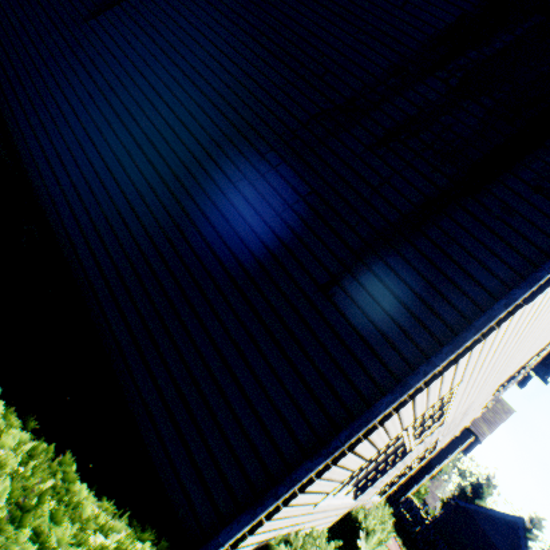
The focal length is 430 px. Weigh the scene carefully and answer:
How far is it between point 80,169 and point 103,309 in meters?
2.34

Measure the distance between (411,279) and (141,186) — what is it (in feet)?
11.9

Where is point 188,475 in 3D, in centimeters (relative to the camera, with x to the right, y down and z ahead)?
(-72, 172, 388)

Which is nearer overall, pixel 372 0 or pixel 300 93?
pixel 300 93

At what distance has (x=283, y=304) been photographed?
14.2 ft

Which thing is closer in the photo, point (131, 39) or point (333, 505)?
point (333, 505)

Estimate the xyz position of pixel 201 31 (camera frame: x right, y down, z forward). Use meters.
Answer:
(-1.17, -3.96, 6.96)

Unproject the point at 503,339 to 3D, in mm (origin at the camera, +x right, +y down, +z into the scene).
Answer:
(2421, 677, 4303)

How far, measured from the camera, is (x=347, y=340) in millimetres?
3963

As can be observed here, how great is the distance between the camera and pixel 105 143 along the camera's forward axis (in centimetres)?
630

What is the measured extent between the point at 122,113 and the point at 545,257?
594cm

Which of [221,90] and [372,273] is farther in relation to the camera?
[221,90]

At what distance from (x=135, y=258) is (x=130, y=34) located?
15.3 feet

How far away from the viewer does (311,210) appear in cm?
474

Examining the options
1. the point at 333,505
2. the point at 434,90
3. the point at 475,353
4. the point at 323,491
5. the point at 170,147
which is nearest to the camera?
the point at 475,353

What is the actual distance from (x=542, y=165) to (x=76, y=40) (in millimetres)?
7875

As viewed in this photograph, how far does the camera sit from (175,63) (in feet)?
22.1

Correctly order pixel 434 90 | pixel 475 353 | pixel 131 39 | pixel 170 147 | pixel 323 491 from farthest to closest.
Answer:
pixel 131 39
pixel 170 147
pixel 434 90
pixel 323 491
pixel 475 353

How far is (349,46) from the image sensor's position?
19.1ft

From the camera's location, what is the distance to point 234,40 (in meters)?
6.60

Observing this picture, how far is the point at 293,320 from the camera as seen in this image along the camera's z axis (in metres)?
4.22

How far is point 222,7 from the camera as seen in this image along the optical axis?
7.12 metres

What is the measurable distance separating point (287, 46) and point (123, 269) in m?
3.95
